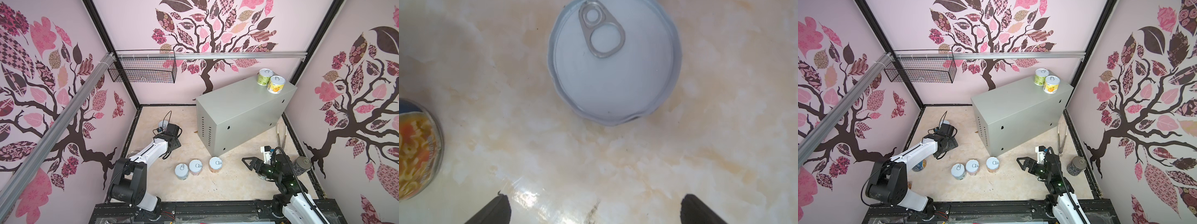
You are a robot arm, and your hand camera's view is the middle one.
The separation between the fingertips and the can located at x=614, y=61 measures 75 millimeters.
